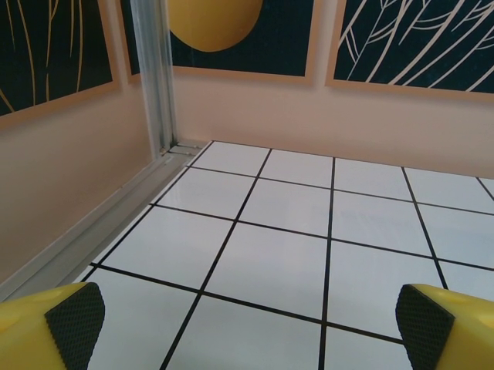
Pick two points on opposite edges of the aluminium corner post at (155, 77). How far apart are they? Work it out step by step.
Real size ≈ 5.1 cm
Edge pixels: (141, 79), (172, 76)
Size in the image = √((172 − 141)² + (79 − 76)²) = 31 px
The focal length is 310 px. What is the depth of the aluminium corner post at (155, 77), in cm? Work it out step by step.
Depth = focal length × real size / size in the image = 310 × 5.1 / 31 = 51.0 cm
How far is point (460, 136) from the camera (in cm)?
43.1
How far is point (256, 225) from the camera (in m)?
0.330
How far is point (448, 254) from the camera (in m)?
0.296
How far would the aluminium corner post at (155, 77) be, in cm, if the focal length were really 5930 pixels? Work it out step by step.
Depth = focal length × real size / size in the image = 5930 × 5.1 / 31 = 975.6 cm
